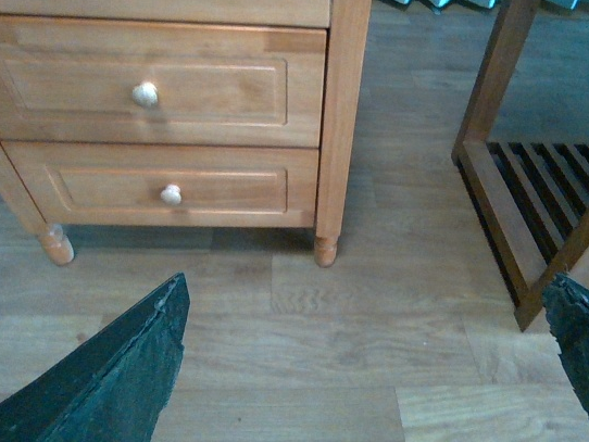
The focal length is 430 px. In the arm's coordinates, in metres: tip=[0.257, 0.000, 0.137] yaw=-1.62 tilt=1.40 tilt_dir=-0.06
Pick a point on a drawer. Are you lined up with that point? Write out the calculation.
Drawer: at (150, 83)
Going straight down, the gripper lands: below the picture
Offset right in the picture: about -0.183 m
Offset up in the picture: about 0.347 m
Picture right, in the arm's axes = (cos(yaw), sin(yaw)) = (cos(-1.62), sin(-1.62)) = (-0.049, -0.999)
Picture up, in the arm's axes = (-sin(yaw), cos(yaw)) = (0.999, -0.049)
Move = offset right * picture right + offset up * picture up = -0.183 * (-0.049, -0.999) + 0.347 * (0.999, -0.049) = (0.356, 0.166) m
Goal = tip + move = (0.257, 0.000) + (0.356, 0.166) = (0.613, 0.166) m
Length of the move = sqrt(0.356^2 + 0.166^2) = 0.393 m
Lined up (within 0.02 m)? 0.393 >= 0.02, so no
